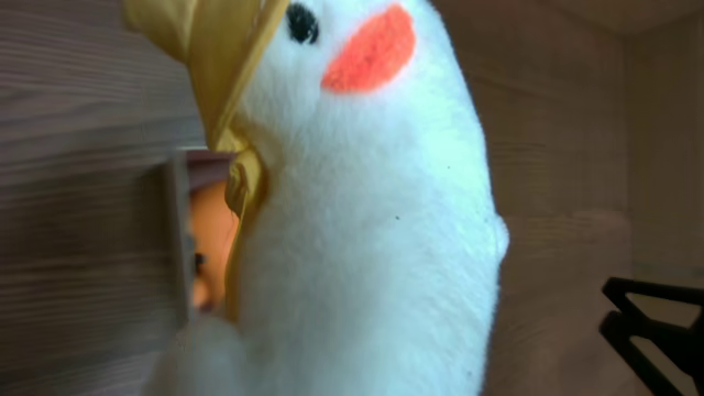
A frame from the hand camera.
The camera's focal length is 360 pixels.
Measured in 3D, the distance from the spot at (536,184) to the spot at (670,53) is 18 inches.
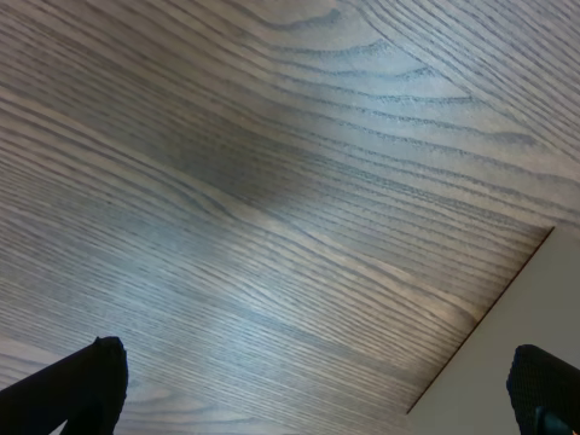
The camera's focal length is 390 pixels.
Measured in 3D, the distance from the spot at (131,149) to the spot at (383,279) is 7 inches.
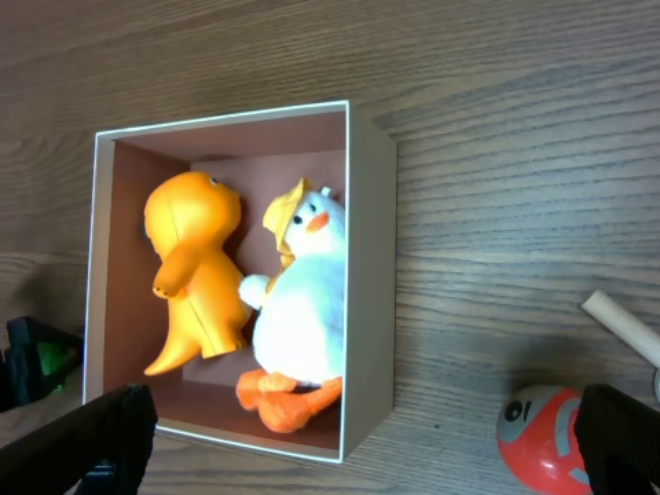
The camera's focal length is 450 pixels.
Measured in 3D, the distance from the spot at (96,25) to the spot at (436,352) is 18 inches.
